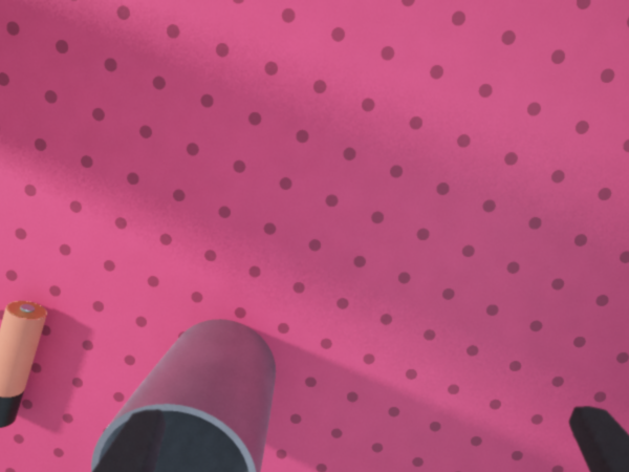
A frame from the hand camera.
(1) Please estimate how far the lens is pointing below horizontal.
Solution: 77 deg
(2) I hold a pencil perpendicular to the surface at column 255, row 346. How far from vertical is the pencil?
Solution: 88 deg
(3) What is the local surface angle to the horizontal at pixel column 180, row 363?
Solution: 88 deg
